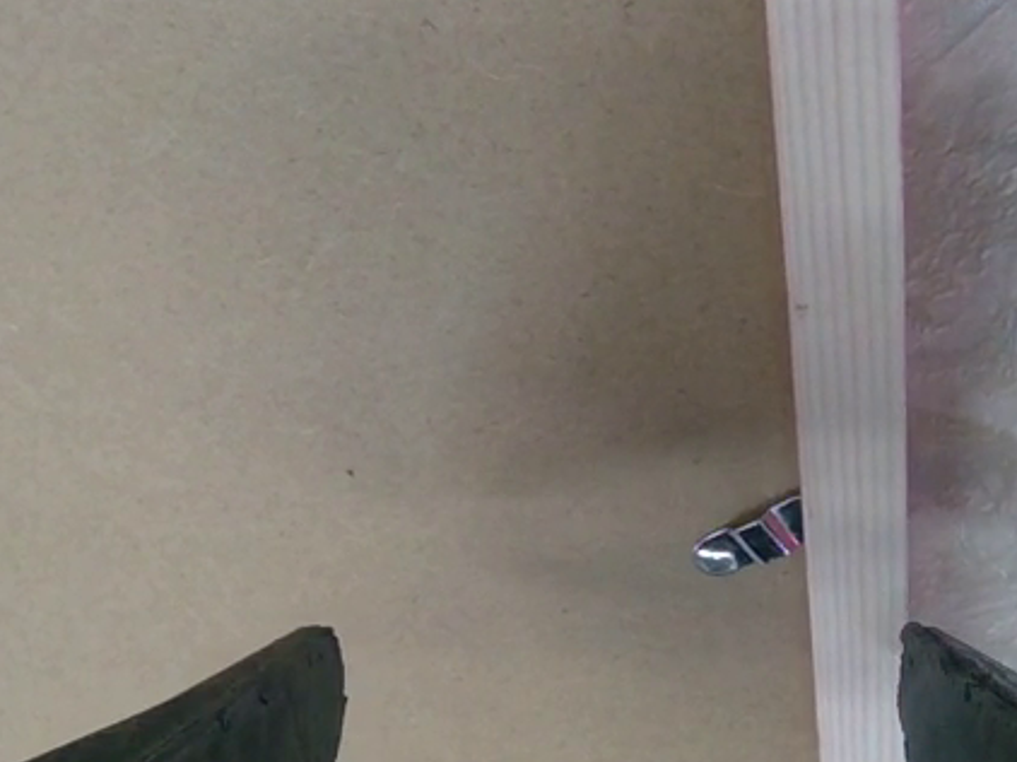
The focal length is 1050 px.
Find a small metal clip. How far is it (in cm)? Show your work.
Pixel: (765, 538)
Endpoints: (698, 570), (802, 518)
Apparent span = √((802 - 698)² + (570 - 518)²) = 116 px
True span ≈ 2.0 cm
Depth = focal length × true span / apparent span = 1050 × 2.0 / 116 = 18.1 cm
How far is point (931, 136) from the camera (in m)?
0.133
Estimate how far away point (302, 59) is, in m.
0.145
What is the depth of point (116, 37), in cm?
14.8
